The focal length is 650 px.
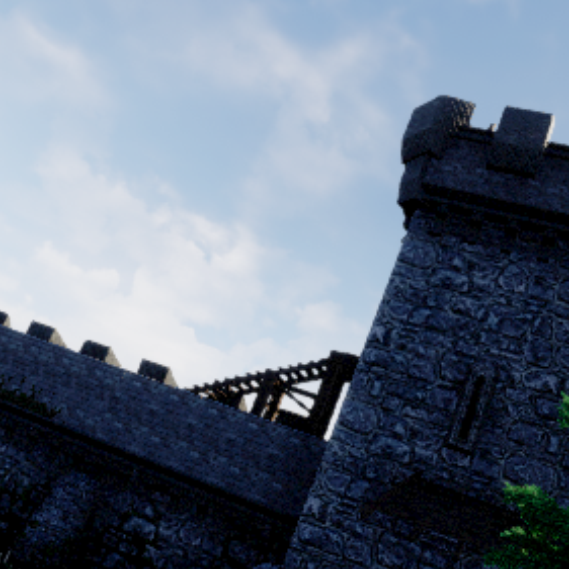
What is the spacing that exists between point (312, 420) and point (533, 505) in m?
13.6

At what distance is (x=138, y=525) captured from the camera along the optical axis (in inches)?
828

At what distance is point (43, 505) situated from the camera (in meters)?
21.2

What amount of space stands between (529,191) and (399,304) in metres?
4.72

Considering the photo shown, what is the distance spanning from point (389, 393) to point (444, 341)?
205 cm

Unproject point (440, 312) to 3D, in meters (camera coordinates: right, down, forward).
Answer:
(4.32, 0.81, 17.44)

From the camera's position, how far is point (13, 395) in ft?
77.6

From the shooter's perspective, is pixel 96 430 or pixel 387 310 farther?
pixel 96 430

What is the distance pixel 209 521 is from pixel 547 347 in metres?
11.8

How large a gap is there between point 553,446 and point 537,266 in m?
4.90

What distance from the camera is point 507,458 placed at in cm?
1547

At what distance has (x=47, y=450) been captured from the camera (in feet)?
75.5

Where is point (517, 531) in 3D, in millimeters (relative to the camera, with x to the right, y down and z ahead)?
(3326, 3521, 8712)

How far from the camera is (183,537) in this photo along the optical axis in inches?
806

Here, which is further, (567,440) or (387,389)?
(387,389)

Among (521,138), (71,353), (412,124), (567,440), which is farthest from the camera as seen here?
(71,353)

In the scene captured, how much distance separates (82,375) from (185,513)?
622cm

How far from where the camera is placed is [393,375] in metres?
17.1

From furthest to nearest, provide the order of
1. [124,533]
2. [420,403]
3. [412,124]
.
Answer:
1. [124,533]
2. [412,124]
3. [420,403]

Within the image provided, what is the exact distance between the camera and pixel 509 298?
56.1 ft

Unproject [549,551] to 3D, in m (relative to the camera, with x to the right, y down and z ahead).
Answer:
(3.50, 3.52, 8.01)

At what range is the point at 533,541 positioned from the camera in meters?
8.35
